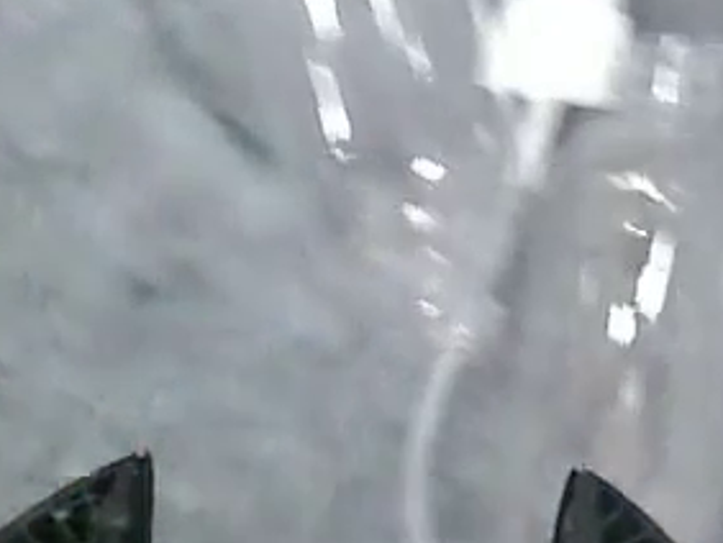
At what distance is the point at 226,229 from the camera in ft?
0.750

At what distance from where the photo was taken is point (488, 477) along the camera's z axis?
248 millimetres

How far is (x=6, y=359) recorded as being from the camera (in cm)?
22.9

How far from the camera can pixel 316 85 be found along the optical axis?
0.225 metres

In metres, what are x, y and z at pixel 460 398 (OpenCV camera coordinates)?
(0.021, 0.027, 0.243)

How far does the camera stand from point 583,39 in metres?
0.230

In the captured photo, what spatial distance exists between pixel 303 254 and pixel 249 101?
0.032 meters

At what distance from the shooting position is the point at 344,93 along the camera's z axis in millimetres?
226

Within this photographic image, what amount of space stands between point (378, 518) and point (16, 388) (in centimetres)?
8.1

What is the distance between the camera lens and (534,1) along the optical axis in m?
0.227

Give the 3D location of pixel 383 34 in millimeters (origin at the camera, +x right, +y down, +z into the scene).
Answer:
(4, -46, 225)

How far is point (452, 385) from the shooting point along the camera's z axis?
243 mm

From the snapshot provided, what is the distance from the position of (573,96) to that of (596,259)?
3.4 centimetres

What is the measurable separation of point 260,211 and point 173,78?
31 millimetres

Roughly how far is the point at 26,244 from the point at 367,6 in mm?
81

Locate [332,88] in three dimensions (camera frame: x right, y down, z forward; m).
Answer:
(-0.006, -0.036, 0.226)

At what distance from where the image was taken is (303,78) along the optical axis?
0.736 feet

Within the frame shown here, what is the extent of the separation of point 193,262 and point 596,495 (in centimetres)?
12.1

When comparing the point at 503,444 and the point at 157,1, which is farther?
the point at 503,444

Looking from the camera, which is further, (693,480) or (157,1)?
(693,480)
